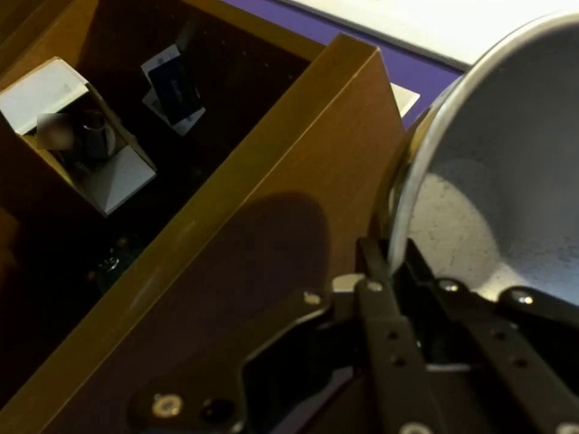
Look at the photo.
I need to know if point [104, 392] is closer than 20in to the camera. Write 1 for yes and 0 for no. -> 1
How far does the camera sit from point [246, 213]? -> Relative to the camera, point [246, 213] sits at a depth of 10.0in.
What's the depth of point [50, 193] in this frame? -> Point [50, 193] is at a depth of 22.5in.
If I'm looking through this camera, how far away is point [401, 218]? -> Point [401, 218] appears at a camera distance of 5.8in.
How far off is point [401, 218] from point [335, 220]? -> The Euclidean distance from point [335, 220] to point [401, 218] measures 6.5in.
